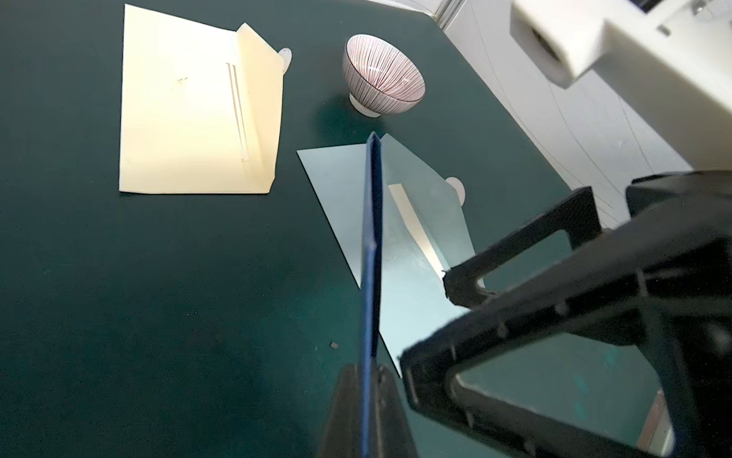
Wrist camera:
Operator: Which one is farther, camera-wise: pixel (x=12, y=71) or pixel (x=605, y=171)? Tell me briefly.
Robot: Pixel (x=605, y=171) is further away.
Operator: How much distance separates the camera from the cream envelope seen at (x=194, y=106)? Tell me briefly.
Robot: I'd say 34.3 centimetres.
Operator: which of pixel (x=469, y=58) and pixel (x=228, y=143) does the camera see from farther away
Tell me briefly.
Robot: That would be pixel (x=469, y=58).
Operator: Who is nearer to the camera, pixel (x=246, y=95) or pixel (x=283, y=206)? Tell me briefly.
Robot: Pixel (x=283, y=206), it seems.
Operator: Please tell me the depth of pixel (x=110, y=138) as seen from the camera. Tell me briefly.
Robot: That's 28.8 centimetres.
